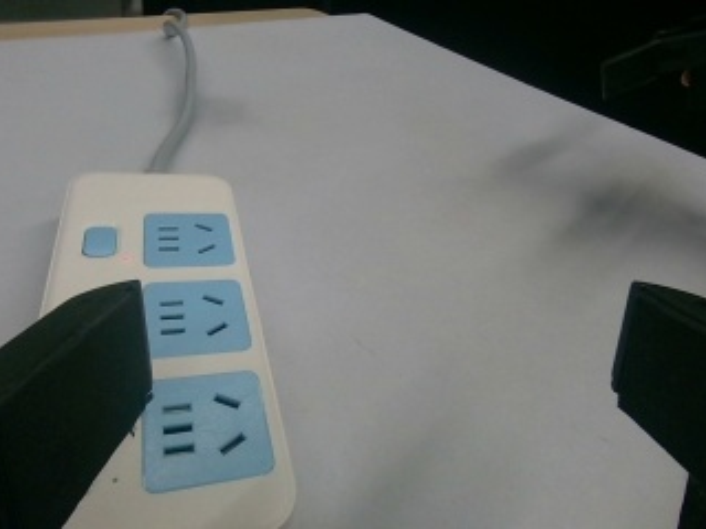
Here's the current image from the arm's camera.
Distance from the point at [62, 298] to the point at [252, 428]? (Unit: mm) Leave out the unit.

81

Distance from the point at [296, 314] to the strip at [190, 331]? (Unit: mm) Leave out the unit.

63

Distance from the point at [292, 120] to the point at [358, 278]? (Unit: mm) Leave out the unit.

170

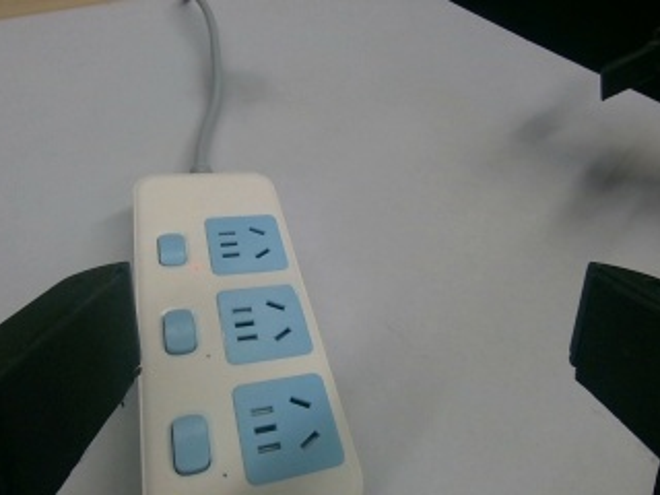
Distance from the strip at [238, 339] to the point at [392, 95]? (Unit: mm) Leave out the unit.

280

Distance from the point at [314, 48] to the point at [17, 50]? (Unit: mm) Leave out the unit.

234

Distance from the point at [108, 194] to the point at [130, 46]? (Unit: mm) Leave out the unit.

166

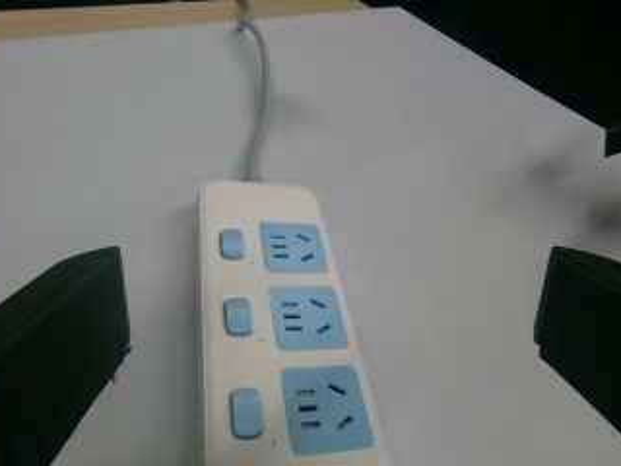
Distance from the point at [462, 189] to the power strip at [290, 331]? (Unit: mm) Leave out the unit.

231

Distance from the point at [445, 412] to the point at [63, 214]? (Unit: mm) Leave out the unit.

233

Distance from the point at [290, 243] to the point at [187, 360]? (Unit: mm) Leave out the unit.

78

